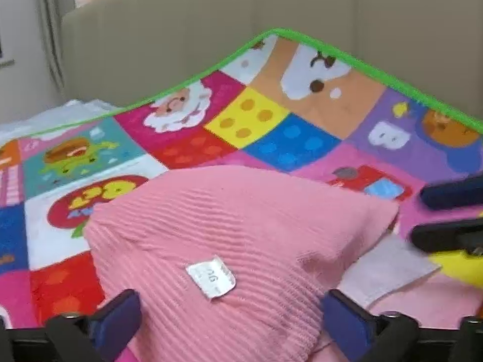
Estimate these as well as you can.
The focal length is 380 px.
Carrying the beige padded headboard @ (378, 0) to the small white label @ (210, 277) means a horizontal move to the left in the frame.
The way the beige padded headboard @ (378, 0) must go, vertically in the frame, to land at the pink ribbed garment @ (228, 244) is down.
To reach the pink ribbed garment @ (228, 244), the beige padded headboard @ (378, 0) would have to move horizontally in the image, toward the left.
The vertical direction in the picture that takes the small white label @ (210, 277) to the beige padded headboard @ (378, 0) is up.
